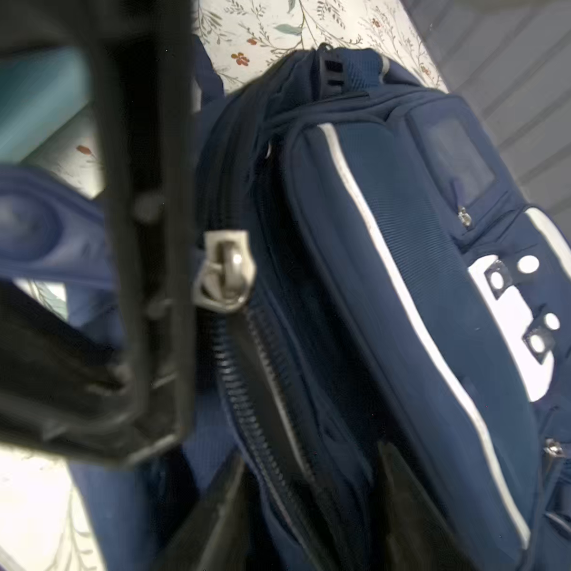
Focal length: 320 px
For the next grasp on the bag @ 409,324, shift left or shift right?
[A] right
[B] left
[A] right
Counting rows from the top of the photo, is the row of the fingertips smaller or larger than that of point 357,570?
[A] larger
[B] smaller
[B] smaller
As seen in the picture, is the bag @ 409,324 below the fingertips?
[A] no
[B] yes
[A] no
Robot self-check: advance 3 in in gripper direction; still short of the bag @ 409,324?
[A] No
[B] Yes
[A] No
